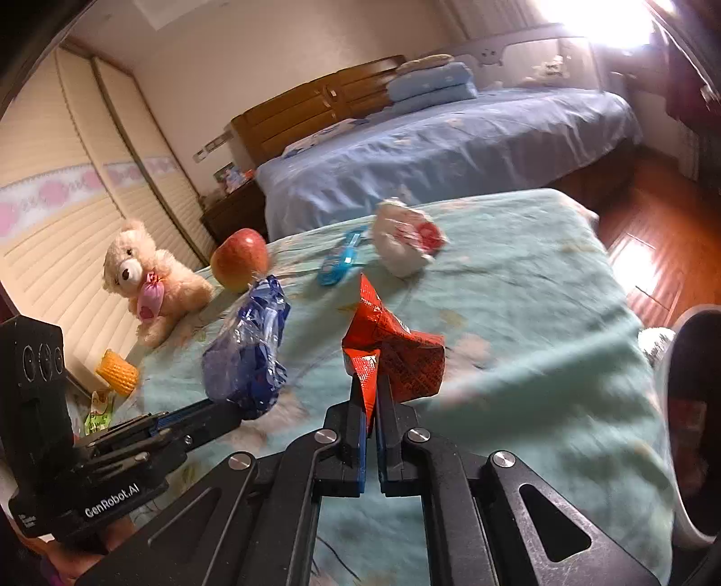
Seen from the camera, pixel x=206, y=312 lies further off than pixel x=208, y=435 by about 10.9 inches.
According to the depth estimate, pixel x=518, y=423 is 4.9 inches from the camera.
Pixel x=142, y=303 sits 13.9 inches from the camera.
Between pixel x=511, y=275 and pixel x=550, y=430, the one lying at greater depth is pixel x=511, y=275.
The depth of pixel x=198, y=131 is 67.2 inches.
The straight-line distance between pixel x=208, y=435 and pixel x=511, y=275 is 9.3 inches.
